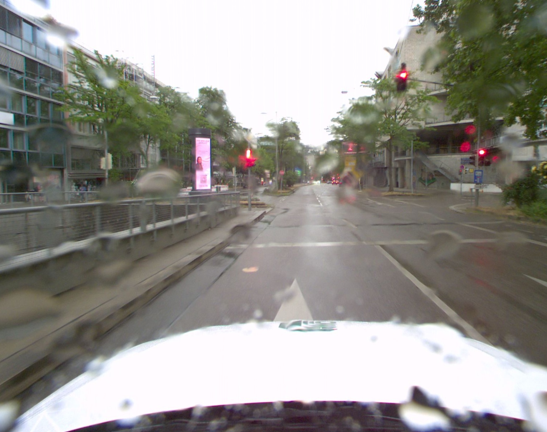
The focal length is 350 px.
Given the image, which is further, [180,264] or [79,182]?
[79,182]

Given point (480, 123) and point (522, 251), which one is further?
point (480, 123)

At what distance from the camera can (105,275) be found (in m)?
5.85

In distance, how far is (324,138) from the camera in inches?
1835

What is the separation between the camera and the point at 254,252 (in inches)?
321

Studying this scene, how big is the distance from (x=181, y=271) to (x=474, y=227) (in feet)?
30.6

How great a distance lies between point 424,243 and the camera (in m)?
8.37

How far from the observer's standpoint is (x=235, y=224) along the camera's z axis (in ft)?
41.0

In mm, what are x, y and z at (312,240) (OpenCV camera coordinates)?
(1121, 630, 9624)

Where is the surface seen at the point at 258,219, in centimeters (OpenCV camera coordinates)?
(-58, 11, 1572)

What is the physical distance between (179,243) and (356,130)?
111ft

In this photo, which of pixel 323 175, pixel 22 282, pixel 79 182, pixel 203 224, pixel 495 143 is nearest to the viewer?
pixel 22 282

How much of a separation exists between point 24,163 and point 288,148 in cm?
3440

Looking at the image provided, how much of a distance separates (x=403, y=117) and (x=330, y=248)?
38723mm

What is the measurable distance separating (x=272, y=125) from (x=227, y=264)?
47.5 m

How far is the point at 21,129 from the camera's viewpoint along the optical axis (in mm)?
30179

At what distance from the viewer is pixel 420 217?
14.6 metres

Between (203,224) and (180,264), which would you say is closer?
(180,264)

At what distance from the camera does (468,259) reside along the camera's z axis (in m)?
6.51

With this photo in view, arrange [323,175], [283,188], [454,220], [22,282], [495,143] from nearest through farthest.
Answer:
[22,282], [454,220], [495,143], [323,175], [283,188]

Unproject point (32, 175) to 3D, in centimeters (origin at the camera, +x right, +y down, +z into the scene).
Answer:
(-2152, -375, 3346)

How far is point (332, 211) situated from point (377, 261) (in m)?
12.8

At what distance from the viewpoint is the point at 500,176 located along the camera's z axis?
3973cm
